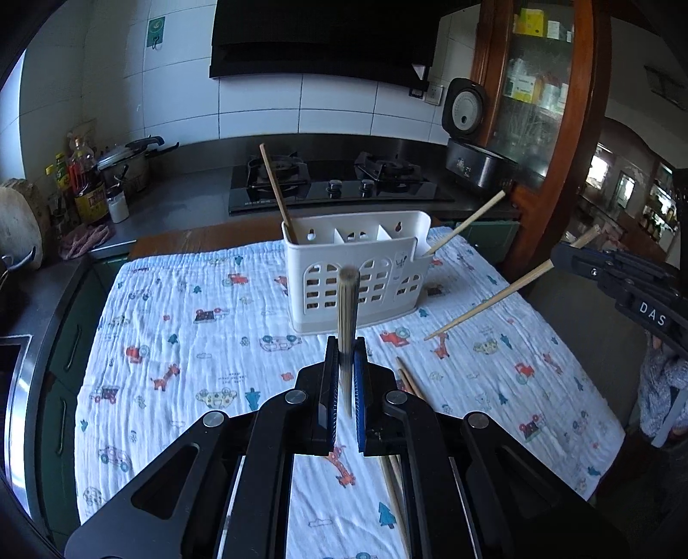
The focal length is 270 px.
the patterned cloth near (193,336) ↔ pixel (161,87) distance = 0.99 m
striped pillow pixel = not in view
